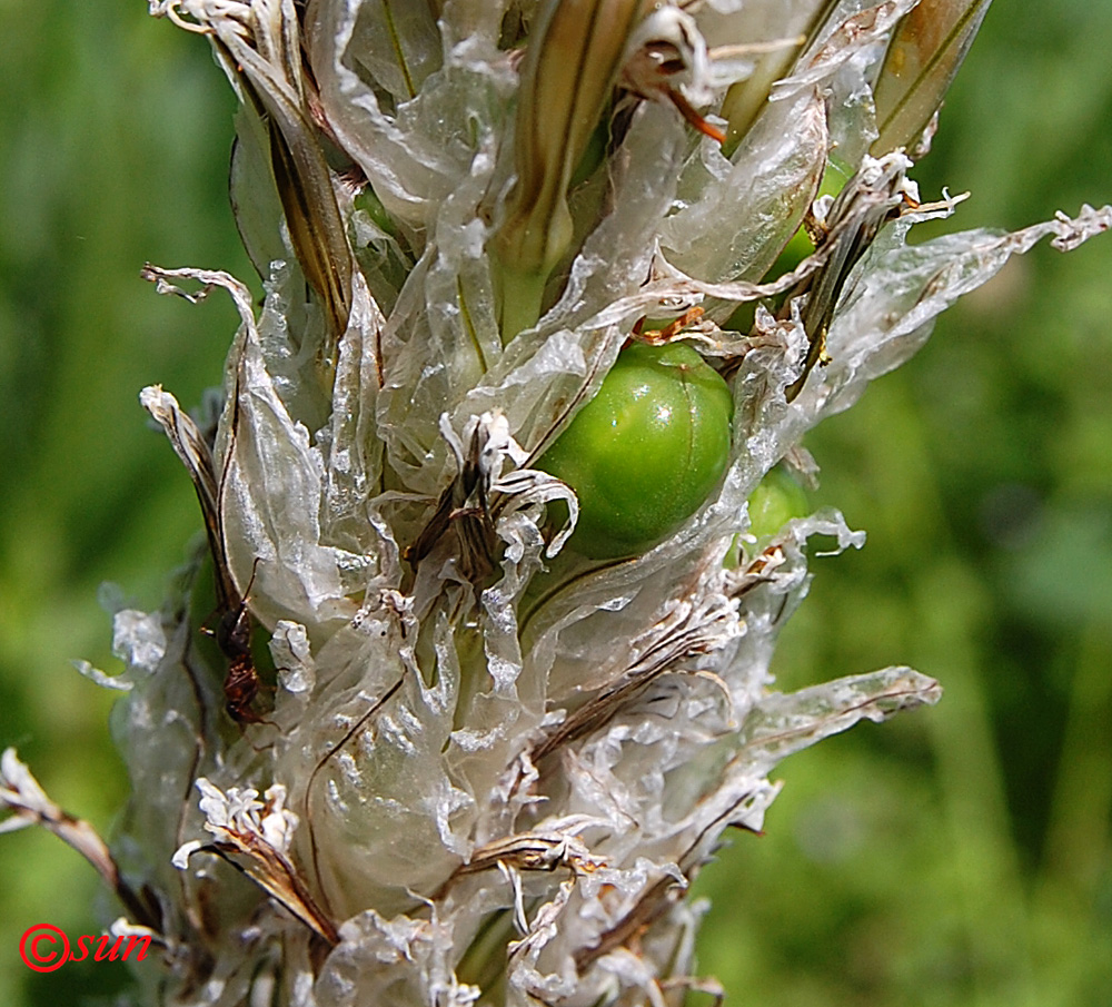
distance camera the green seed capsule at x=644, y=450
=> Estimated at 10.4 cm.
